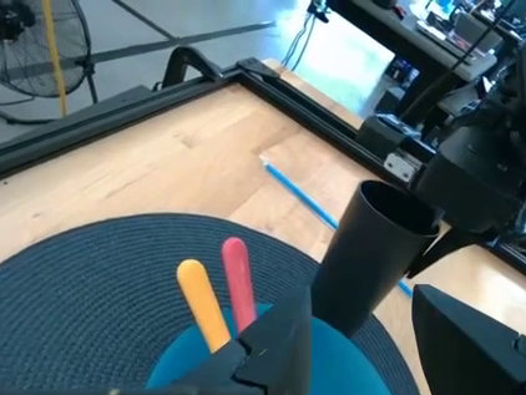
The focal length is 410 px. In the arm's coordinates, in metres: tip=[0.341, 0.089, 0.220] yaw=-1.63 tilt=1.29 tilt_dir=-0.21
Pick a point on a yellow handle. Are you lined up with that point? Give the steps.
Yellow handle: pixel (206, 305)
Going straight down, the gripper lands: below the image
Error right in the image ≈ -0.022 m
Error up in the image ≈ 0.092 m
Image right, in the arm's axes = (cos(yaw), sin(yaw)) = (cos(-1.63), sin(-1.63)) = (-0.059, -0.998)
Image up, in the arm's axes = (-sin(yaw), cos(yaw)) = (0.998, -0.059)
Move = error right × image right + error up × image up = -0.022 × (-0.059, -0.998) + 0.092 × (0.998, -0.059) = (0.093, 0.017) m
Goal = tip + move = (0.341, 0.089) + (0.093, 0.017) = (0.434, 0.106) m
Distance to move = √(0.093² + 0.017²) = 0.095 m
Lined up (within 0.02 m)? 0.095 ≥ 0.02, so no
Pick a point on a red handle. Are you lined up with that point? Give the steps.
Red handle: pixel (237, 280)
Going straight down, the gripper lands: below the image
Error right in the image ≈ -0.008 m
Error up in the image ≈ 0.116 m
Image right, in the arm's axes = (cos(yaw), sin(yaw)) = (cos(-1.63), sin(-1.63)) = (-0.059, -0.998)
Image up, in the arm's axes = (-sin(yaw), cos(yaw)) = (0.998, -0.059)
Move = error right × image right + error up × image up = -0.008 × (-0.059, -0.998) + 0.116 × (0.998, -0.059) = (0.116, 0.001) m
Goal = tip + move = (0.341, 0.089) + (0.116, 0.001) = (0.457, 0.090) m
Distance to move = √(0.116² + 0.001²) = 0.116 m
Lined up (within 0.02 m)? 0.116 ≥ 0.02, so no
